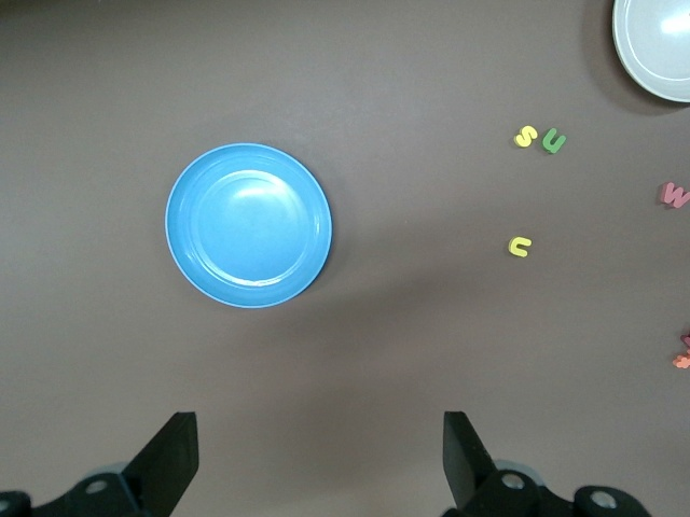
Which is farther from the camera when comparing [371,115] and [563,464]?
[563,464]

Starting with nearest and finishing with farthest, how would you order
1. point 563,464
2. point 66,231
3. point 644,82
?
1. point 644,82
2. point 66,231
3. point 563,464

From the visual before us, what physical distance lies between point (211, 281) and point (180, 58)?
26.5 centimetres

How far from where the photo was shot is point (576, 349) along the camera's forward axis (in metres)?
0.558

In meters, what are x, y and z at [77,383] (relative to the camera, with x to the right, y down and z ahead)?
(-0.368, 0.164, 0.561)

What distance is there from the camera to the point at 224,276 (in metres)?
0.525

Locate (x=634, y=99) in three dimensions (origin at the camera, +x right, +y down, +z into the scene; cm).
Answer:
(34.3, -19.6, 49.6)

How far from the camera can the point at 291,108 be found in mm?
494

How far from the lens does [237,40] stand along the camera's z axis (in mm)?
479

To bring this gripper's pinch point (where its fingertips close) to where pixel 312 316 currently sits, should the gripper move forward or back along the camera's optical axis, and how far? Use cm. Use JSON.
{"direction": "forward", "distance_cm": 38.1}

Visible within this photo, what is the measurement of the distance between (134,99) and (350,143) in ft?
0.859

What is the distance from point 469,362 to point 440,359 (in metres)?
0.040

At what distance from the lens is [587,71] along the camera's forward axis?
0.489 m

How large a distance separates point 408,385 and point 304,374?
14.1 centimetres

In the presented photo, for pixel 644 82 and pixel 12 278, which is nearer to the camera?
pixel 644 82

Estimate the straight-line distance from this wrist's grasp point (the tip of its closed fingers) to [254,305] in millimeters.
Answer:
375

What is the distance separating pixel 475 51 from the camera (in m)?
0.483

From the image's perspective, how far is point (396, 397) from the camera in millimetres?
569

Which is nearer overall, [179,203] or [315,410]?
[179,203]

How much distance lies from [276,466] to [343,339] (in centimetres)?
21.4

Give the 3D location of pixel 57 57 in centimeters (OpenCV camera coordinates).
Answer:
(-33.7, -23.9, 48.1)

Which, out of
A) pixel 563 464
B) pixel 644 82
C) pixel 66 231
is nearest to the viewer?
pixel 644 82

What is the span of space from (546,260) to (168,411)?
0.543 metres

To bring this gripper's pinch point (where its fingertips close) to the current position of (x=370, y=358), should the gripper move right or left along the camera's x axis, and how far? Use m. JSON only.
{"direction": "right", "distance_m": 0.040}

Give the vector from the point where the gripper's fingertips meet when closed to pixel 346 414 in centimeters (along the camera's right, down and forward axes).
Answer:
(0.8, 14.6, 40.9)

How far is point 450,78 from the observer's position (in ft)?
1.604

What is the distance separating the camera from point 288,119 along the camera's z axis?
496 mm
